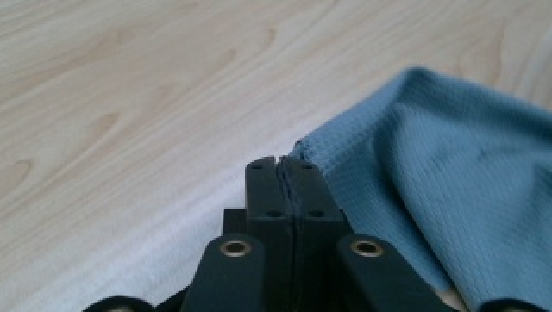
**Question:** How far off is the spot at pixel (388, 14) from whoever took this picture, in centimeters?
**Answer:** about 27.1 centimeters

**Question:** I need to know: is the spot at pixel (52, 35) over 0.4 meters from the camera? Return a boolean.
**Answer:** false

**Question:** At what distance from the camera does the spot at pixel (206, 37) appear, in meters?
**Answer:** about 0.247 meters

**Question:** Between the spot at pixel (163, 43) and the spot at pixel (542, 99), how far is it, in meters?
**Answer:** about 0.231 meters

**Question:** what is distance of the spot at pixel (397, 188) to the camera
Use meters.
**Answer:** about 0.186 meters

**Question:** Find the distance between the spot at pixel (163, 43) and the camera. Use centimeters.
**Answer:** about 24.0 centimeters

